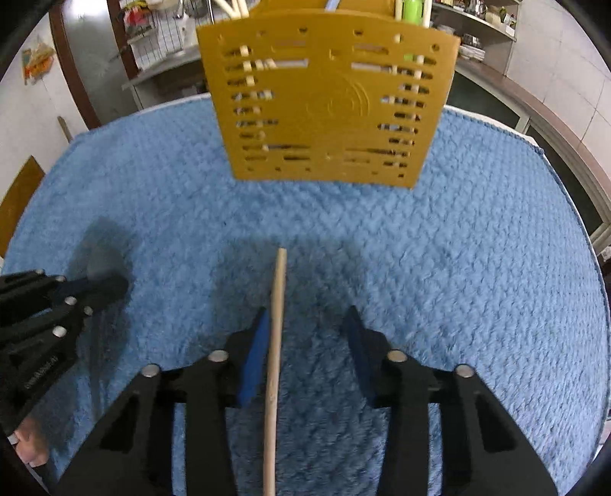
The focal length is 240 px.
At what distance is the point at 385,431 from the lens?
94 millimetres

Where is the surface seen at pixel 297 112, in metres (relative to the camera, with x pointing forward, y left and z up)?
(0.130, 0.005, 0.087)

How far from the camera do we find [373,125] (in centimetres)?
13.3

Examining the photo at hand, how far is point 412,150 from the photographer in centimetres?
14.6

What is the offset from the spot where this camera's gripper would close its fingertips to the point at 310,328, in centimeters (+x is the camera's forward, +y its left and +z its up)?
(-0.4, -0.1, -0.7)

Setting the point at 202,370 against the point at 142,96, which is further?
the point at 142,96

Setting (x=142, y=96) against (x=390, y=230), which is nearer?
(x=390, y=230)

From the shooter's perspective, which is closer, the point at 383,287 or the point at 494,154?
the point at 383,287

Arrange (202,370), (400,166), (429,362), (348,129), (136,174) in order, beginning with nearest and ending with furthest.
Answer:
(202,370), (429,362), (348,129), (400,166), (136,174)

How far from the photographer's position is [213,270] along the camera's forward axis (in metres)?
0.144

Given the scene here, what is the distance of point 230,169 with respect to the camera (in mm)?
193

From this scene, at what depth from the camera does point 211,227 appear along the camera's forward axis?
0.528 feet

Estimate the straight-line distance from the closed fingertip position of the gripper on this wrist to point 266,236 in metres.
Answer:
0.060

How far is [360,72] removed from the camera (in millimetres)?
103

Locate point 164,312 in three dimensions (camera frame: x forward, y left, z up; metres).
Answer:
(0.129, 0.092, -0.040)

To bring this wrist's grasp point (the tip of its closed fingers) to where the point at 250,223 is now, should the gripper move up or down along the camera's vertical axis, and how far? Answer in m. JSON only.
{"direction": "up", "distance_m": 0.056}

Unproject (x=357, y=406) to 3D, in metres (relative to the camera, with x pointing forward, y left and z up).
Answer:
(0.102, -0.027, -0.082)

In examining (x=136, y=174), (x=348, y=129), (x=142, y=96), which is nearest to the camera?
(x=348, y=129)

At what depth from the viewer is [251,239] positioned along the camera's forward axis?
0.156 metres

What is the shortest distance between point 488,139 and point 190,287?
0.399 meters

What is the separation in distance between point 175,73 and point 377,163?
42.93 inches

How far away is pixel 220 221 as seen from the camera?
164mm

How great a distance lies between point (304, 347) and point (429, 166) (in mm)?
194

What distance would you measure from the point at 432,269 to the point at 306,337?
93 millimetres

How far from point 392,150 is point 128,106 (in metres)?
1.864

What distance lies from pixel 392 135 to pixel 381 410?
6.65 inches

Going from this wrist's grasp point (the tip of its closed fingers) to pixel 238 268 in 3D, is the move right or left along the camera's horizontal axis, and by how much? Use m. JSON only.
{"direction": "left", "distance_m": 0.044}
